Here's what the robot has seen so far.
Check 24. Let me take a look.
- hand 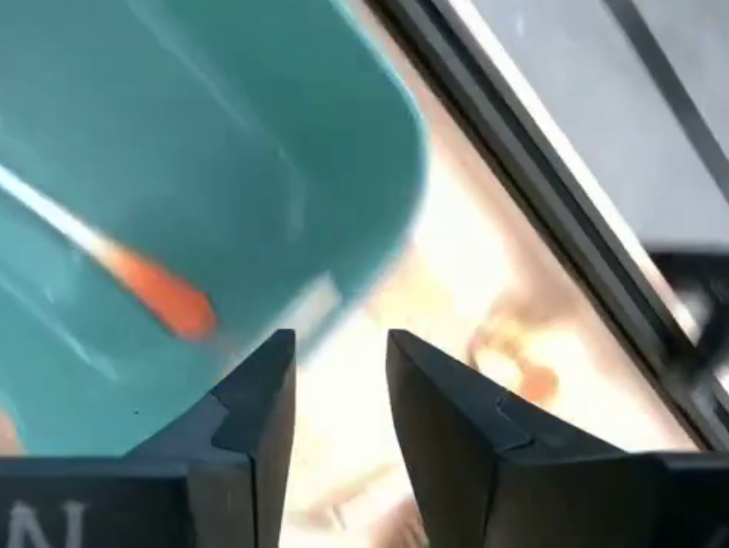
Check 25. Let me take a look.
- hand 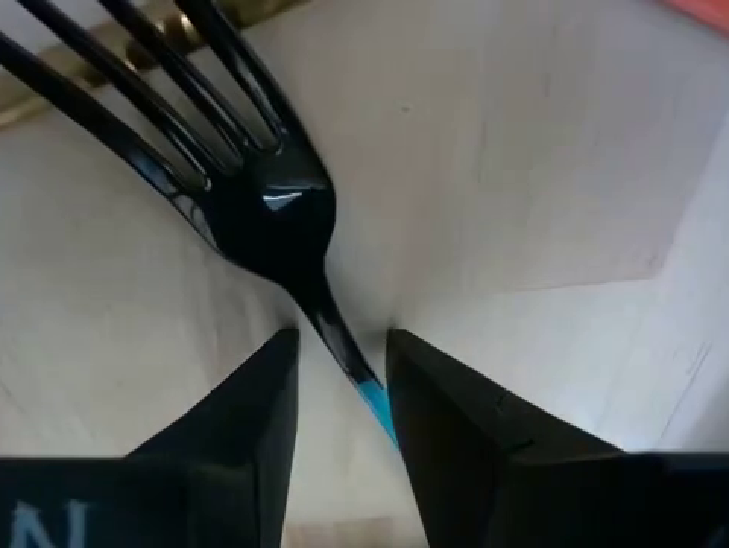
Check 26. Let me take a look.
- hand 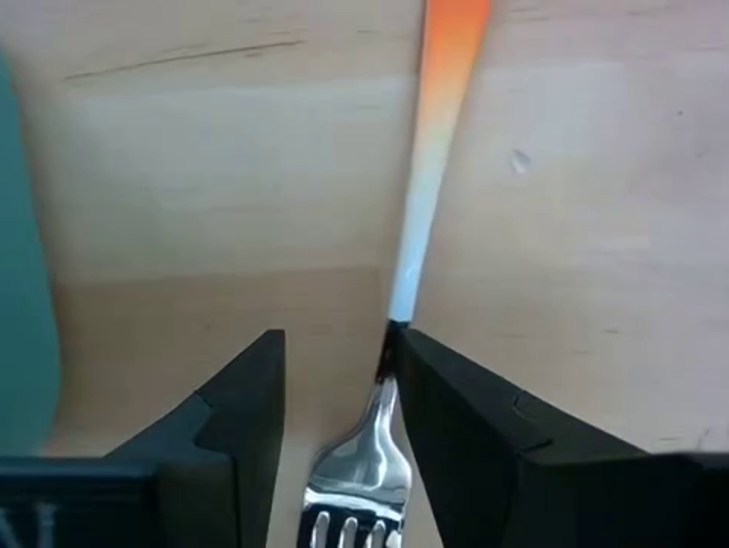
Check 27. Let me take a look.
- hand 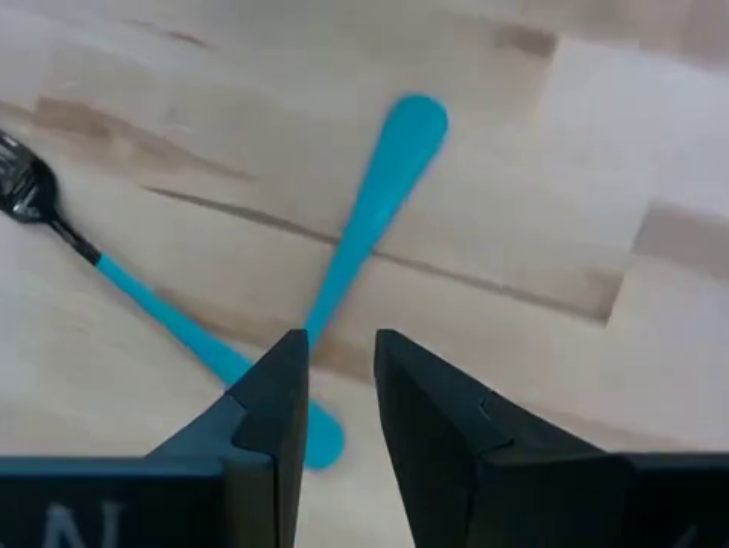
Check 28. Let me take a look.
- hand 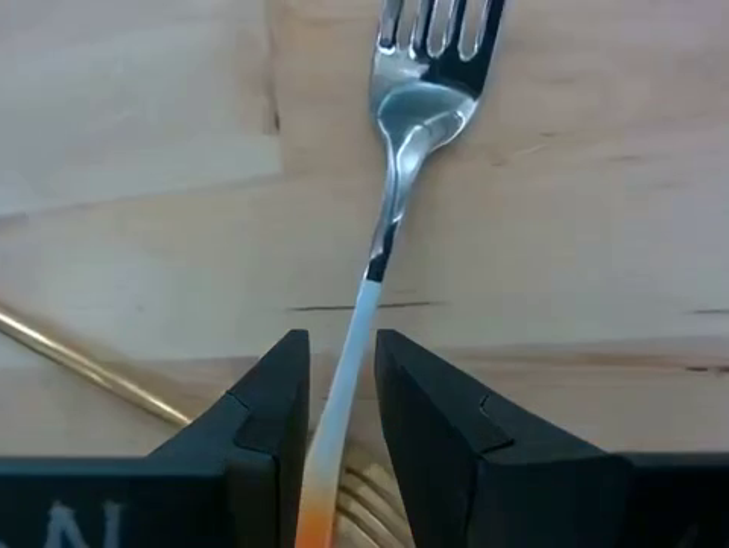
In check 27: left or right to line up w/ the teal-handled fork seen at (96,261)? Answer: Hmm, left.
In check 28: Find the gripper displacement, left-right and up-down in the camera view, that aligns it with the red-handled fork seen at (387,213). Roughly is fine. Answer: Go 1 cm to the right and 3 cm up.
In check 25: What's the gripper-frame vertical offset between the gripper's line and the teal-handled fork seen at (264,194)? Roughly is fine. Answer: Offset is 4 cm up.
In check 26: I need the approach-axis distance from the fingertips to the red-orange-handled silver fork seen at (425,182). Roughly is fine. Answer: The red-orange-handled silver fork seen at (425,182) is 2 cm ahead.
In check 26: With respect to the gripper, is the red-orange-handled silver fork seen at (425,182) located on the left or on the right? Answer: From what I can see, right.
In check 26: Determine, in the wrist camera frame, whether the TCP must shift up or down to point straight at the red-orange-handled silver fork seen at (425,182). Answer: Up, in its own frame.
